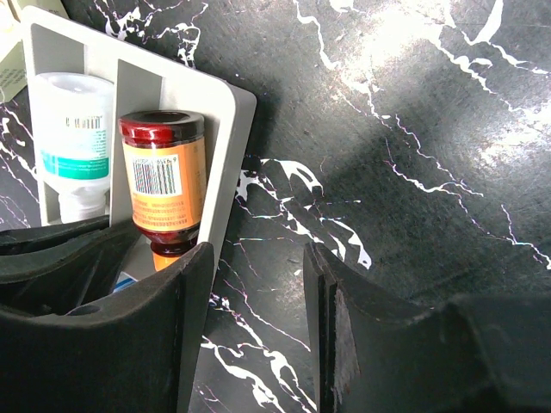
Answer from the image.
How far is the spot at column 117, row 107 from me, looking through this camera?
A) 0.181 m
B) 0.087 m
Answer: A)
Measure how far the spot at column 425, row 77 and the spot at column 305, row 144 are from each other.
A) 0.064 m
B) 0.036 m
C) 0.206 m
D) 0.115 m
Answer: A)
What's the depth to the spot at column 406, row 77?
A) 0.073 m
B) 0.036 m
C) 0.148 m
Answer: C)
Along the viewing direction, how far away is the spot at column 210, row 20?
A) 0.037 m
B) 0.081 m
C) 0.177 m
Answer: C)
